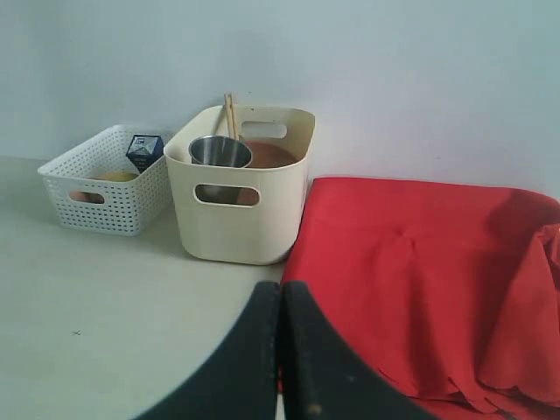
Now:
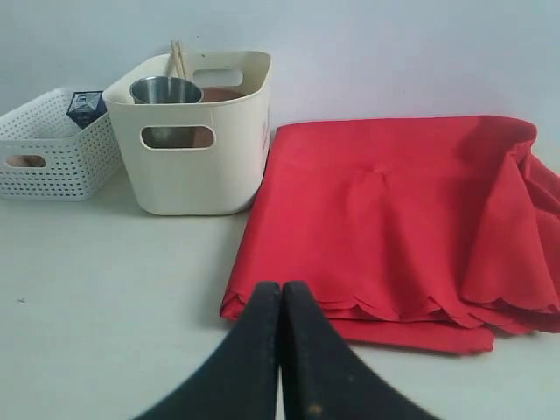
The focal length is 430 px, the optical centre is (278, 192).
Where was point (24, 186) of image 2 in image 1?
[82, 218]
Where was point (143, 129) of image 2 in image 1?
[197, 186]
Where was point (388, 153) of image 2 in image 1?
[419, 217]
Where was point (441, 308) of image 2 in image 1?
[459, 390]
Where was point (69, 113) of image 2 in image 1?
[128, 154]
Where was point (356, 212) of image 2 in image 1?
[384, 277]
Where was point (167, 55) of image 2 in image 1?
[220, 107]
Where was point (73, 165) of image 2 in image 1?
[128, 205]
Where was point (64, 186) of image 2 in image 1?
[117, 222]
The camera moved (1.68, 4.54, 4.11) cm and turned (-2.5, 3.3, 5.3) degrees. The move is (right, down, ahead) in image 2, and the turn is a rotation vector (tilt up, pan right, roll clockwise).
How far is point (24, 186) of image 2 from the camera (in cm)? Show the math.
Same point in image 1: (82, 218)
Lens distortion: small
Corrected for the turn = (82, 218) rotated by (2.5, -3.3, -5.3) degrees = (54, 219)
Shift in y = 219 - 186 = 33 px
Pixels from centre = 219 - 192 = 27 px
Depth = (focal length * move down - pixels from centre * move ahead) / shift = (430 * 4.54 - 27 * 4.11) / 33 = (1952.2 - 110.97) / 33 = 1841.23 / 33 = 55.8 cm
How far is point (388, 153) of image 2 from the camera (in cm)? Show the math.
Same point in image 1: (419, 217)
Lens distortion: small
Corrected for the turn = (419, 217) rotated by (2.5, -3.3, -5.3) degrees = (393, 186)
Shift in y = 186 - 153 = 33 px
Pixels from centre = 186 - 192 = -6 px
Depth = (focal length * move down - pixels from centre * move ahead) / shift = (430 * 4.54 - (-6) * 4.11) / 33 = (1952.2 - (-24.66)) / 33 = 1976.86 / 33 = 59.9 cm
